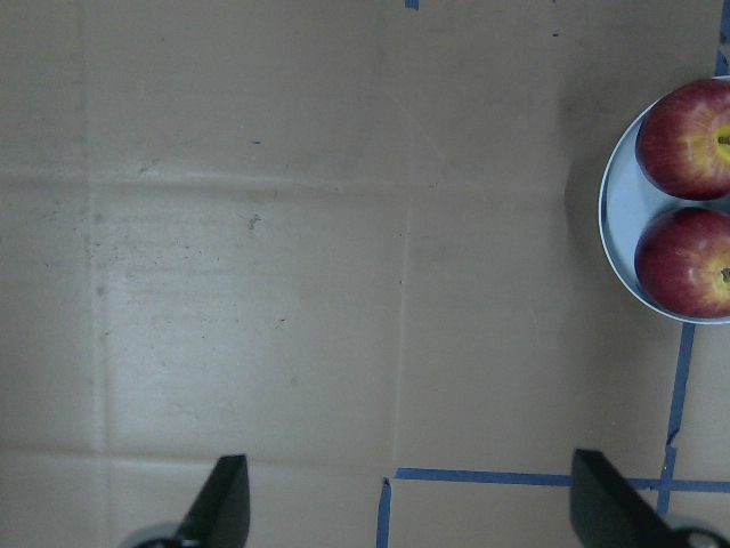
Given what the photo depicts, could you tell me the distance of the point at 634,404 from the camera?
434 mm

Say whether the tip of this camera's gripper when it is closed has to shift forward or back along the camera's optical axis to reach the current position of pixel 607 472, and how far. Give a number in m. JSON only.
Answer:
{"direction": "back", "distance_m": 0.029}

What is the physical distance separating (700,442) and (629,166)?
24.1 cm

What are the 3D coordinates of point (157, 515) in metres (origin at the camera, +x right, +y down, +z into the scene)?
(-0.185, 0.212, 0.455)

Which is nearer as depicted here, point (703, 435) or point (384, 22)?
point (384, 22)

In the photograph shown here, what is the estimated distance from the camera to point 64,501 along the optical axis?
1.492 ft

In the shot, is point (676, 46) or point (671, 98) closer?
point (671, 98)

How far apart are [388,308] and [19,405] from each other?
32.1 centimetres

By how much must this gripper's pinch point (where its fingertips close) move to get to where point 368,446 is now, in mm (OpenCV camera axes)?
(-13, 88, 283)

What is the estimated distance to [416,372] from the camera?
0.432 metres

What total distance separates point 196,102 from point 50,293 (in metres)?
0.196

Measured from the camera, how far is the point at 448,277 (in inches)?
16.54

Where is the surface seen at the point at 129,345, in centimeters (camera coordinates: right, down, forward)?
(-19.9, 6.1, 43.2)

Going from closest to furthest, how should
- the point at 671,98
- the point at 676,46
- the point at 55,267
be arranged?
the point at 671,98 < the point at 676,46 < the point at 55,267

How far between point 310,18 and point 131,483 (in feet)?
1.338

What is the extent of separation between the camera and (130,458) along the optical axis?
1.468 feet

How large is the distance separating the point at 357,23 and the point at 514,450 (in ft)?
1.189

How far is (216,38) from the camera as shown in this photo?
1.296 feet

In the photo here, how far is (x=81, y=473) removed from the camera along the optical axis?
1.477 feet

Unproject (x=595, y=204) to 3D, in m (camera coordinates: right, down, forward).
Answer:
(0.174, -0.051, 0.410)

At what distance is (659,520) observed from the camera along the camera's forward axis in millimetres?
112

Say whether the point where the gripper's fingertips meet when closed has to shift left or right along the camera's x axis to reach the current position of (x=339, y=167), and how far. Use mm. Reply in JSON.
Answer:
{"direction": "left", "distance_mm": 36}

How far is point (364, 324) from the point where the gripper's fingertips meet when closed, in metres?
0.268

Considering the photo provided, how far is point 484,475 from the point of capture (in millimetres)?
445

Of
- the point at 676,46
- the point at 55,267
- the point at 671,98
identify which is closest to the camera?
the point at 671,98

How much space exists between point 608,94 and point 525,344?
0.203m

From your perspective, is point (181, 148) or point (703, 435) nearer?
point (181, 148)
